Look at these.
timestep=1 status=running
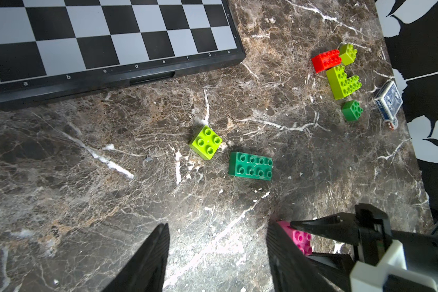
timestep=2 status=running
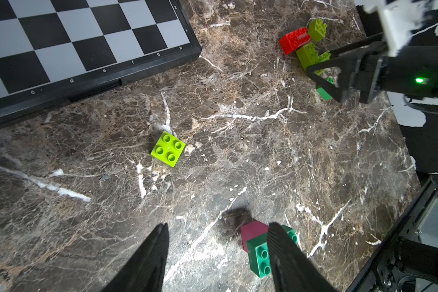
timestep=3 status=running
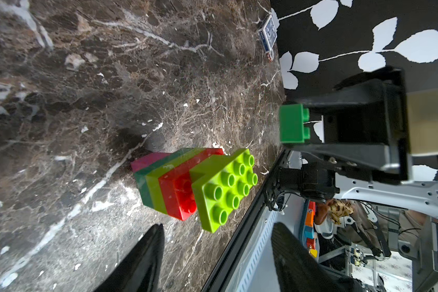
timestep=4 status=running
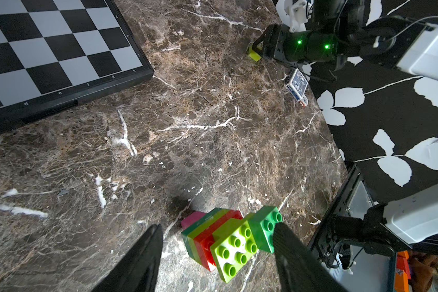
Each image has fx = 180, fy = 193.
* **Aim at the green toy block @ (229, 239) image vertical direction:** Down
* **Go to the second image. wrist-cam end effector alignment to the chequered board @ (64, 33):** 15.5 cm to the left and 9.1 cm up
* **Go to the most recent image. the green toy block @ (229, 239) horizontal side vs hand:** Right
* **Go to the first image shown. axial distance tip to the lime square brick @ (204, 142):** 13.4 cm
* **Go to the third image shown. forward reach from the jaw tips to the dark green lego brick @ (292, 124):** 7.7 cm
